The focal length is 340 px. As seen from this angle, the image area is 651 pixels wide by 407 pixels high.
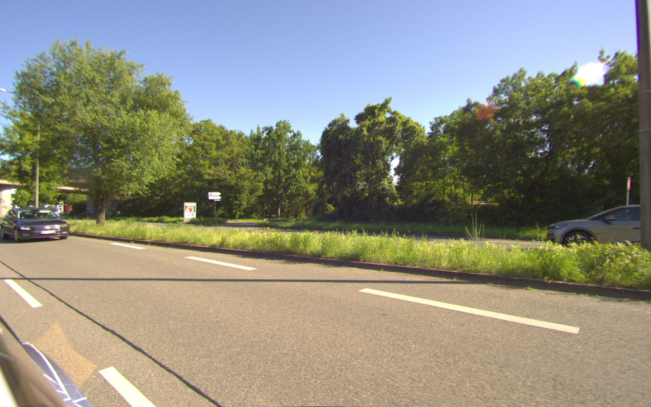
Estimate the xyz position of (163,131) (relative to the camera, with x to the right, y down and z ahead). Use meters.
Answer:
(-7.73, -3.42, 16.71)

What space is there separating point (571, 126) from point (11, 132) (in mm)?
43993

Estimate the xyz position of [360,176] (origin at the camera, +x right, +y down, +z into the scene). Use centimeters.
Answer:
(359, -229, 3059)

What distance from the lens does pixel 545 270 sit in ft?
20.1

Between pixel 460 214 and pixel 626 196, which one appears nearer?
pixel 626 196

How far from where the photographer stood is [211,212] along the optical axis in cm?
4968

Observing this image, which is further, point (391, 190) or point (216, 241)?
point (391, 190)

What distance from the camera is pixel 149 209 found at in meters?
61.2

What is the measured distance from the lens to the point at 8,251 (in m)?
12.2

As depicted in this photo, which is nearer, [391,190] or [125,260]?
[125,260]

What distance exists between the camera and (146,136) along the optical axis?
1694 cm

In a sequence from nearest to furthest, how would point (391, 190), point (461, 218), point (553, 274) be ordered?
point (553, 274), point (461, 218), point (391, 190)

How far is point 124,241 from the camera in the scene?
14147 mm

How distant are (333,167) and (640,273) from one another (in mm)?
28297

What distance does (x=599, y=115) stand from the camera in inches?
735

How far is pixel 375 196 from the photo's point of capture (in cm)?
3092

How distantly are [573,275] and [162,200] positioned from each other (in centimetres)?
6865

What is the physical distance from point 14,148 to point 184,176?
21.9 m

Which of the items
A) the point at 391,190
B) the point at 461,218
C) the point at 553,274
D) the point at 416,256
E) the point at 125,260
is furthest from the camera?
the point at 391,190

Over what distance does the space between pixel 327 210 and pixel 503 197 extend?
17.6 metres

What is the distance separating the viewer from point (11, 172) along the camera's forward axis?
1273 inches

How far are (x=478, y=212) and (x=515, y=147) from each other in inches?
276

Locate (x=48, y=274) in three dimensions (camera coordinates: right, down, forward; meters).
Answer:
(-6.22, 1.61, 7.74)
